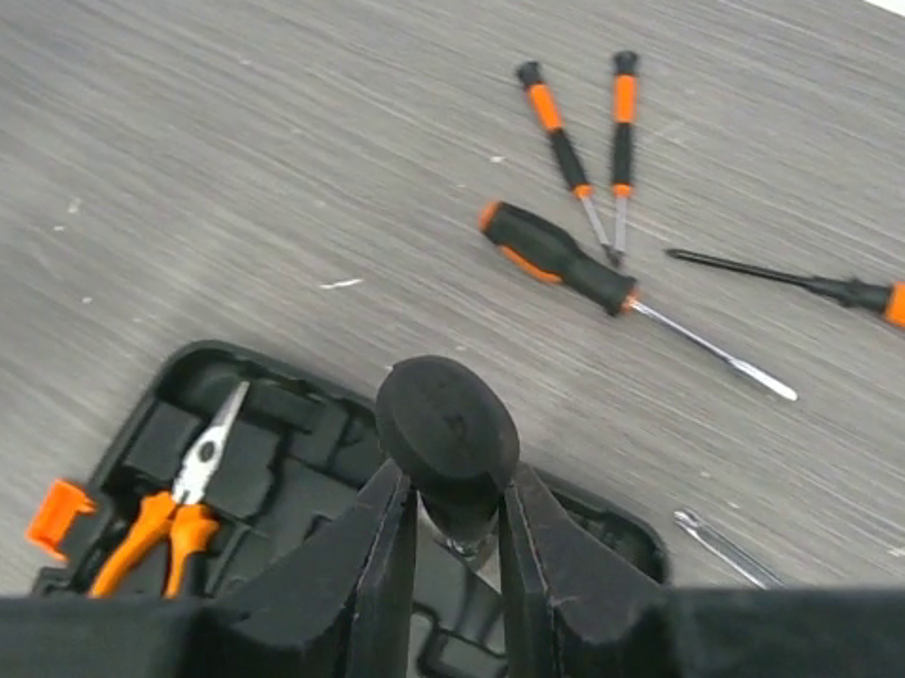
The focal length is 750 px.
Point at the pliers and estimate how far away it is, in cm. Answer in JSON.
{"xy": [172, 516], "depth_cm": 39.4}
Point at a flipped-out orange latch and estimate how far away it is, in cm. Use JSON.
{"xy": [65, 503], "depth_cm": 41.4}
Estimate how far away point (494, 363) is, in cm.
42.6
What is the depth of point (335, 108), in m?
0.476
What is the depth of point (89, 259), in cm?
46.2
